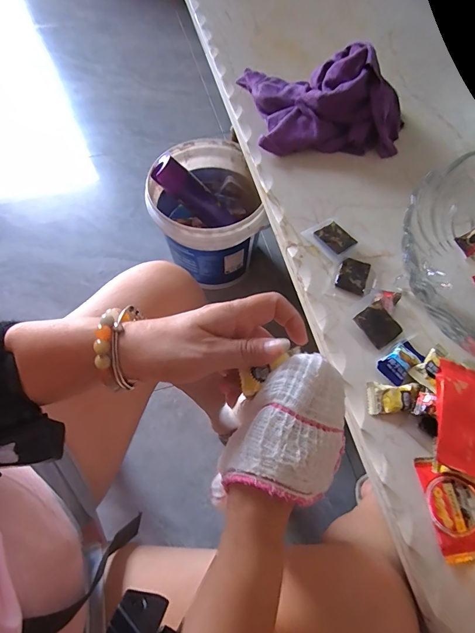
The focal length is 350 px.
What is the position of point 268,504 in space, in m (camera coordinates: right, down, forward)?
(0.019, 0.118, 0.221)

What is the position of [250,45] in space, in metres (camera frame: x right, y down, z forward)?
(0.021, -0.449, 0.579)

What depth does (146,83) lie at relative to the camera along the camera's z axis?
48.11 inches

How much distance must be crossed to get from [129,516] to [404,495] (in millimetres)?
597

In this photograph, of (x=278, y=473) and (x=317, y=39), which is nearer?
(x=278, y=473)

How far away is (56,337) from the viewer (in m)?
0.240

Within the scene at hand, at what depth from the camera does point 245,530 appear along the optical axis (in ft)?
0.722

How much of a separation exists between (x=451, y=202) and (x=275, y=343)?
0.921ft

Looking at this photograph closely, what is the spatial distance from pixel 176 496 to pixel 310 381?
2.040 feet

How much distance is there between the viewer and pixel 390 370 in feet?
1.129

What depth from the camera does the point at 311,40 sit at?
22.93 inches

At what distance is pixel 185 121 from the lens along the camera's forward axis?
3.727 feet

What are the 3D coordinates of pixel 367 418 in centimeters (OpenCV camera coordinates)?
(12.5, 9.7, 33.5)

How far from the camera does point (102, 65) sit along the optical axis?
1227 millimetres

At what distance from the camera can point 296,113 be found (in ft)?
1.528

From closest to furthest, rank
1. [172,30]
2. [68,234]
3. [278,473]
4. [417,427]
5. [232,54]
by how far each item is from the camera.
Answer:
[278,473]
[417,427]
[232,54]
[68,234]
[172,30]

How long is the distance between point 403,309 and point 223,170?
61.0 centimetres

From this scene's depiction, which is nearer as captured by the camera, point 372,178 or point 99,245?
point 372,178

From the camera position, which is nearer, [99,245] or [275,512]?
[275,512]

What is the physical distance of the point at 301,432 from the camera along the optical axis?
0.732ft

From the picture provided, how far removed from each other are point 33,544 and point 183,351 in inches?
7.53

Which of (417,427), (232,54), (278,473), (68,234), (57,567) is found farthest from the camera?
(68,234)

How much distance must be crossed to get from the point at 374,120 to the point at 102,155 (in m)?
0.921
